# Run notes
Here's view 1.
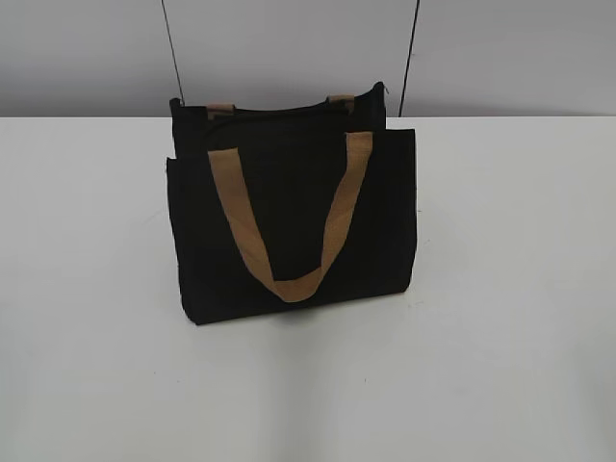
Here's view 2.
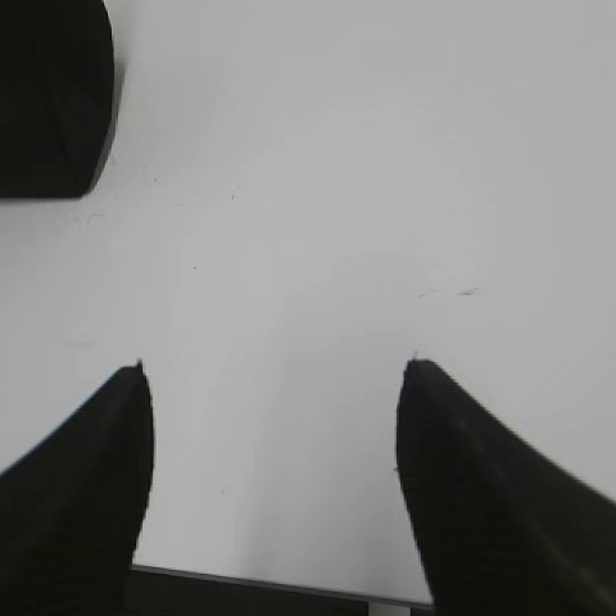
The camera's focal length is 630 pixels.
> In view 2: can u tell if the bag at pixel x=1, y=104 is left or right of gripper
It's left for the bag at pixel x=1, y=104.
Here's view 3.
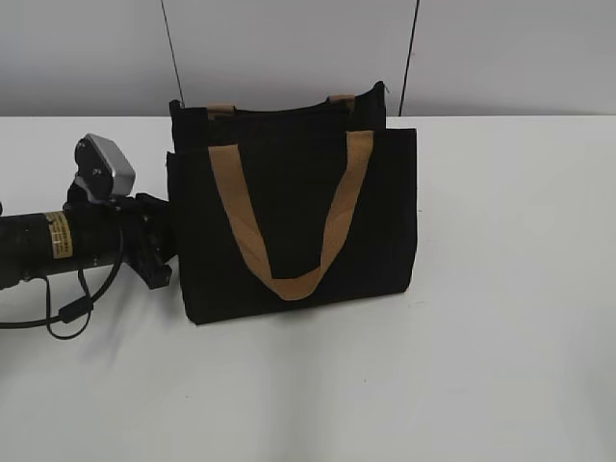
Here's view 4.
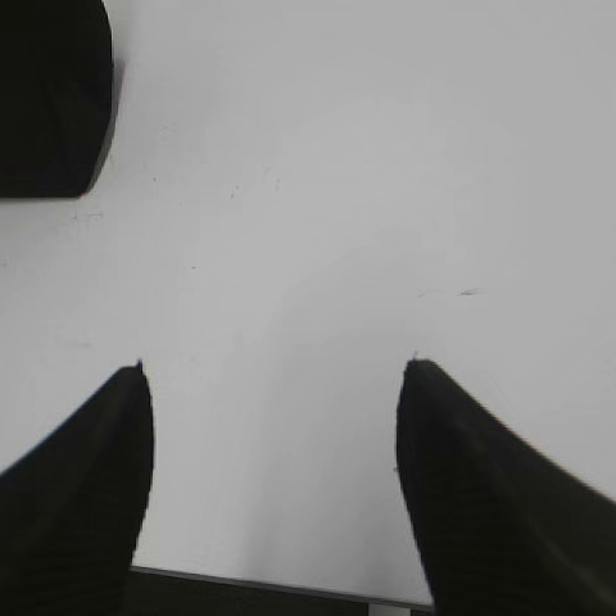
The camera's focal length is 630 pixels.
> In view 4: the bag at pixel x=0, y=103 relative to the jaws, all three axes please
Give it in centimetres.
15.7cm to the left, 1.6cm up and 28.5cm forward, gripper frame.
